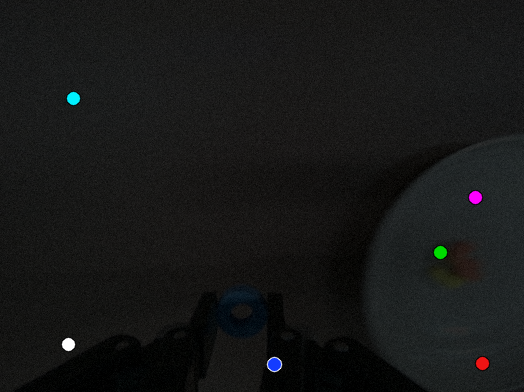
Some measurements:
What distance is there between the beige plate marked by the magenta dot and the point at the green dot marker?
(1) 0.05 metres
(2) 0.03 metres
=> 1
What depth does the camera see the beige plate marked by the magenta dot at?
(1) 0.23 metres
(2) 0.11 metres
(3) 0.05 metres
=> 1
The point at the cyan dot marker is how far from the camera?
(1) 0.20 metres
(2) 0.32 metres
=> 1
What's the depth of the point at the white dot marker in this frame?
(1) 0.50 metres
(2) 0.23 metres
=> 2
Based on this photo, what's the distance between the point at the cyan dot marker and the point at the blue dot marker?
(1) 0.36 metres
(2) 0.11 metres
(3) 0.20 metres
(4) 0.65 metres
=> 3
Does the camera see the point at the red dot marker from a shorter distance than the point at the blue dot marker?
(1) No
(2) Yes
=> 1
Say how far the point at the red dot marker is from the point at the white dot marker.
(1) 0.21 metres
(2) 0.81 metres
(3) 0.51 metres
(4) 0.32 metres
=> 4
